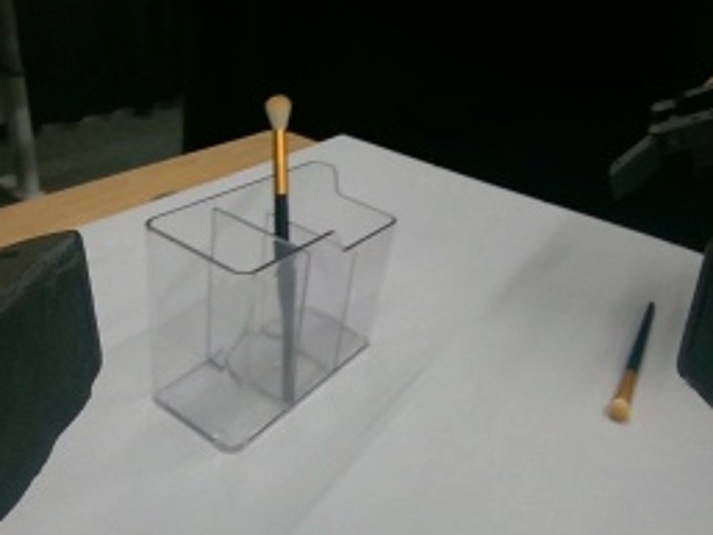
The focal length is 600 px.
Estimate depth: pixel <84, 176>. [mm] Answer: 2080
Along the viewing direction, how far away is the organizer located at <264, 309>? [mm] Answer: 256
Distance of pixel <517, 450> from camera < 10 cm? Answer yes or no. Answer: No.
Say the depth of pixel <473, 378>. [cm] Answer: 36.6
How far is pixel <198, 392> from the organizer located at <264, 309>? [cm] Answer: 6.2
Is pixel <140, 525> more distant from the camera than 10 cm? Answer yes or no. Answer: Yes.
